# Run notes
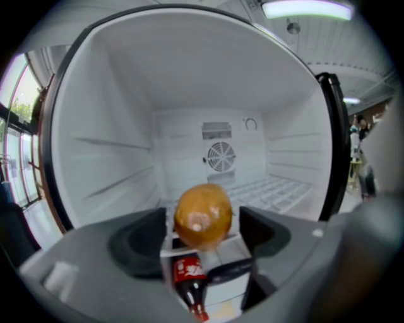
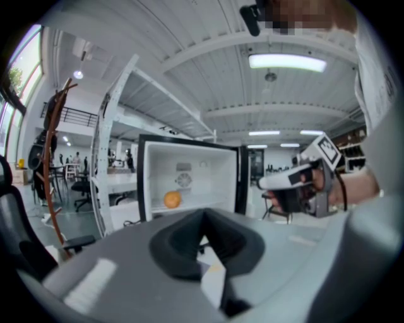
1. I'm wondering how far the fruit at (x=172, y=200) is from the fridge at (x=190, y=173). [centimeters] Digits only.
23.4
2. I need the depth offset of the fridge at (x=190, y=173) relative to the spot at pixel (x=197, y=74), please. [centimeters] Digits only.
-91.6
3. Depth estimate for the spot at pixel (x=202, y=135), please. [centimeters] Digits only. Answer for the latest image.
209.5
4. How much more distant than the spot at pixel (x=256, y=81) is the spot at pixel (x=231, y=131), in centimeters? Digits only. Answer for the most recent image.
283.7
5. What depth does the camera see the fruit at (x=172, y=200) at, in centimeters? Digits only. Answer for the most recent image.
32.2
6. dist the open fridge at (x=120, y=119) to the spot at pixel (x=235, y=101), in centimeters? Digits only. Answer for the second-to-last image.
24.0
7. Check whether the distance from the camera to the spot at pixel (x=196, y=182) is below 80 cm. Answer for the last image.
Yes
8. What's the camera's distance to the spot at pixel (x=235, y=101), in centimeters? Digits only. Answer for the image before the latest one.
20.8
